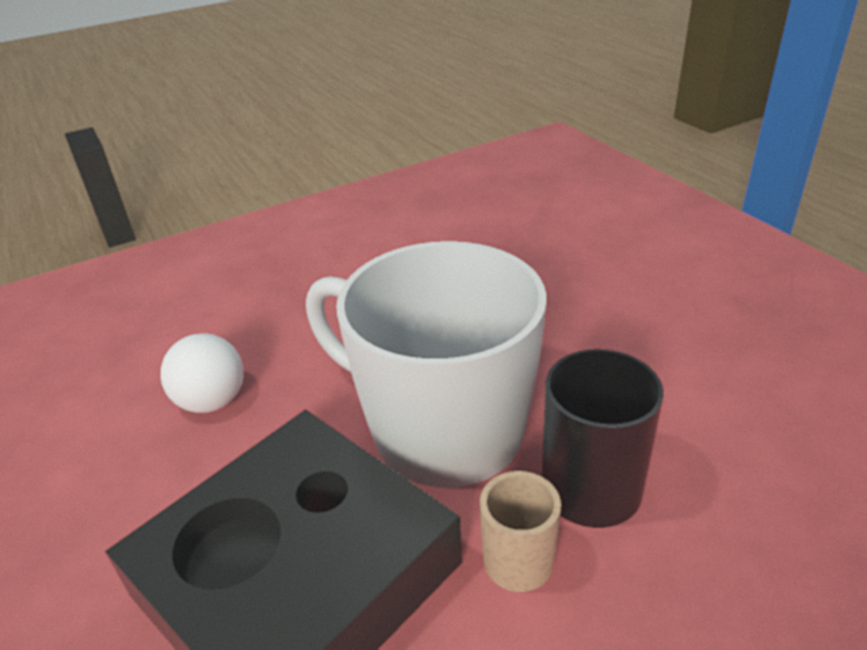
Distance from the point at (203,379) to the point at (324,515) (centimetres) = 12.3 cm
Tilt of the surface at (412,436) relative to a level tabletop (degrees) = 84 deg
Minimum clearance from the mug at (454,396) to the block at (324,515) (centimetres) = 1.4 cm
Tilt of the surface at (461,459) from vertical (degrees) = 7 deg
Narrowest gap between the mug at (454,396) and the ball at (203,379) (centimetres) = 4.6 cm
